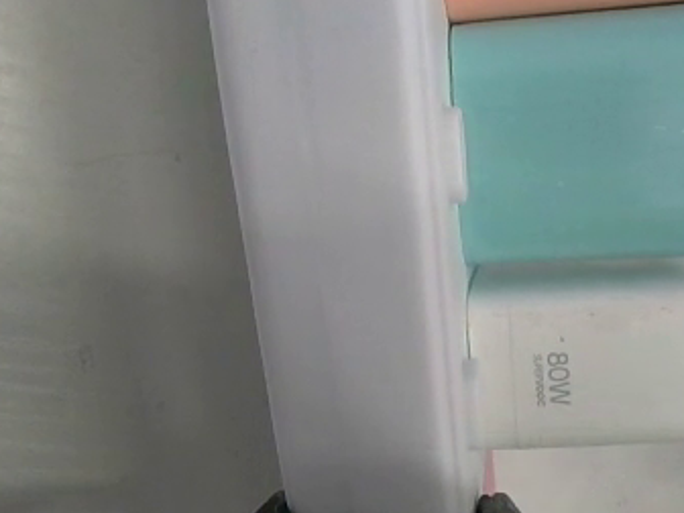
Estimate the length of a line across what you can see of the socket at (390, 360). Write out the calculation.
Actual size ~ 3.0 cm
Opposite edges: (267, 379), (462, 350)
Apparent size = sqrt((462 - 267)**2 + (379 - 350)**2) = 197 px
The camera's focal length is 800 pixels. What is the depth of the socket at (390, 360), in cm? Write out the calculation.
Depth = focal length * actual size / apparent size = 800 * 3.0 / 197 = 12.2 cm
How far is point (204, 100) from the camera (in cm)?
15.8
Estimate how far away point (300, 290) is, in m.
0.113
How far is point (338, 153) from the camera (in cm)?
10.8
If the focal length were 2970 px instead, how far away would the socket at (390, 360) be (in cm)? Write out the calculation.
Depth = focal length * actual size / apparent size = 2970 * 3.0 / 197 = 45.2 cm
